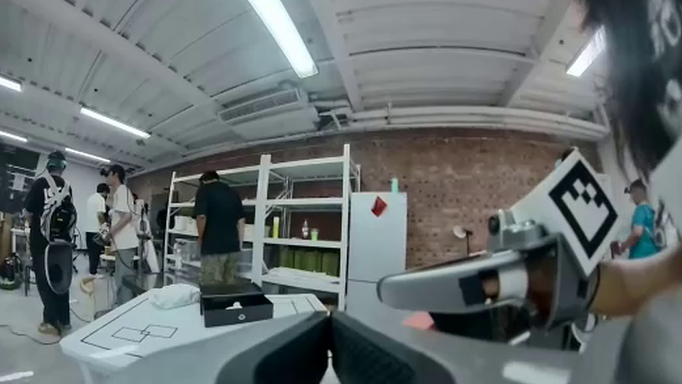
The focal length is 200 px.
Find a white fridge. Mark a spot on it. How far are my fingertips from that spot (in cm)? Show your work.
Where the fingertips would meet: pixel (337, 305), depth ≈ 11.0 cm
White fridge: pixel (378, 214), depth ≈ 179.0 cm
Forward = object depth − fingertip depth = 179.0 − 11.0 = 168.0 cm
Right of the fingertips ≈ 50.3 cm
Down from the fingertips ≈ -5.7 cm
Total distance = √(forward² + right² + down²) = √(168.0² + 50.3² + (-5.7)²) = 175.5 cm
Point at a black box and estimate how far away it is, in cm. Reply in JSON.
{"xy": [219, 299], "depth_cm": 64.6}
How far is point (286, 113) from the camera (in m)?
2.326
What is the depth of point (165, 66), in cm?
160.1
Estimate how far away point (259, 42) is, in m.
1.543
